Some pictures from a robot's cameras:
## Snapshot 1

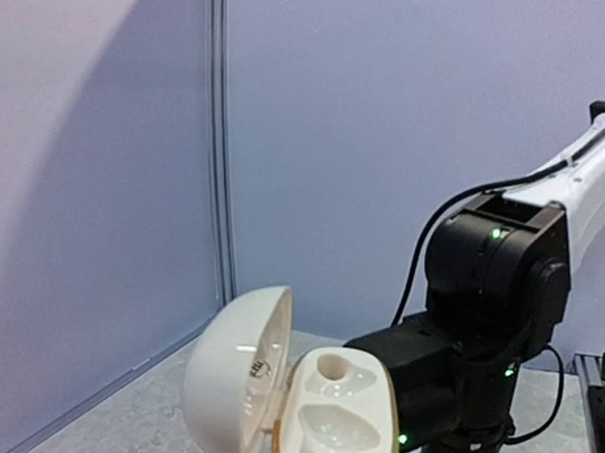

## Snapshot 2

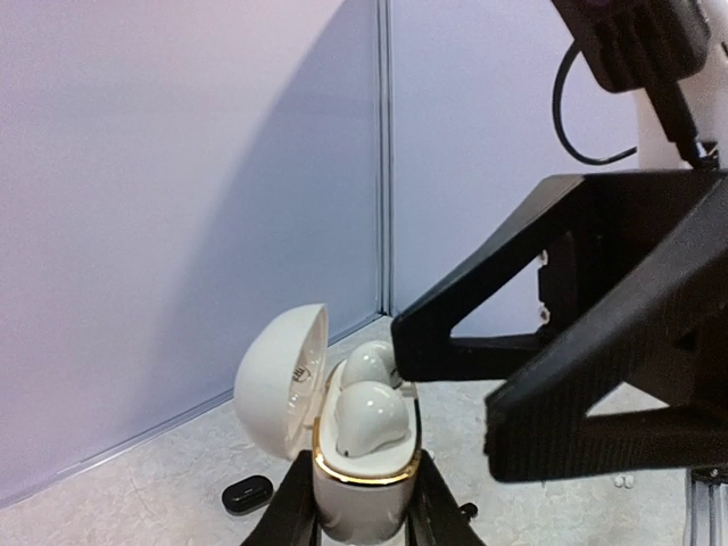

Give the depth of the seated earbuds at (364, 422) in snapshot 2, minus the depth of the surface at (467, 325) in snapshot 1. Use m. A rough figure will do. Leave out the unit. -0.17
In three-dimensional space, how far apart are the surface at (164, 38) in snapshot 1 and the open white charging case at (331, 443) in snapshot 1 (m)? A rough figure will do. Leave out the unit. 0.81
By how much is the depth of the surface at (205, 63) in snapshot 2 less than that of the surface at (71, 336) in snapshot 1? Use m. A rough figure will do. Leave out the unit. 0.10
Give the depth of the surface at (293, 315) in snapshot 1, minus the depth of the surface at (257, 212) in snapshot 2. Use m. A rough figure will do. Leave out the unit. 0.29
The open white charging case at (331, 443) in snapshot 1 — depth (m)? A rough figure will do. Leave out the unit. 0.07
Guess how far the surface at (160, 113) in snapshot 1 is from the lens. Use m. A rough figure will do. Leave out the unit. 0.77
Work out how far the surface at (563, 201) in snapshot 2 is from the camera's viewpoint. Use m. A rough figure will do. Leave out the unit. 0.10
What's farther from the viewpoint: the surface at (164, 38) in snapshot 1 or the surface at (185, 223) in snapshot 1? surface at (185, 223) in snapshot 1
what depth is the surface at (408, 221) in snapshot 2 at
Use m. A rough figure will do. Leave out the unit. 0.93
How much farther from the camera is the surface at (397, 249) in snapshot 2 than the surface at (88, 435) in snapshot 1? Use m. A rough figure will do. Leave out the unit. 0.43
